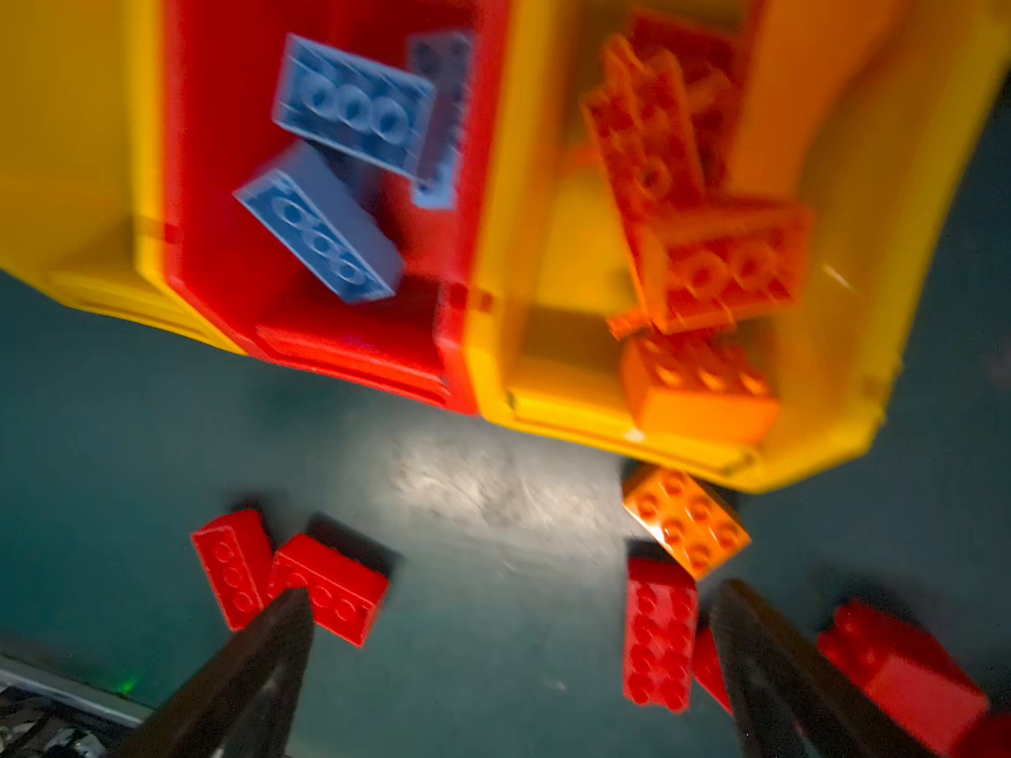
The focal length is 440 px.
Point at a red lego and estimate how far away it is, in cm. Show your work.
Position in the image: (349, 588)
Endpoints: (274, 560), (376, 614)
Size in the image = √((376 - 274)² + (614 - 560)²) = 115 px
Actual size ≈ 6.8 cm
Distance = focal length × actual size / size in the image = 440 × 6.8 / 115 = 26.0 cm
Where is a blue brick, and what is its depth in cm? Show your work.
Position in the image: (297, 196)
Endpoints: (297, 257), (359, 206)
Size in the image = √((359 - 297)² + (257 - 206)²) = 80 px
Actual size ≈ 3.3 cm
Distance = focal length × actual size / size in the image = 440 × 3.3 / 80 = 18.1 cm
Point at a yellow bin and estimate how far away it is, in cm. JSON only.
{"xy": [891, 152], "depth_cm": 12.4}
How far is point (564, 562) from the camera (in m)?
0.239
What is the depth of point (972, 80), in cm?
10.6
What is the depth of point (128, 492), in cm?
30.0
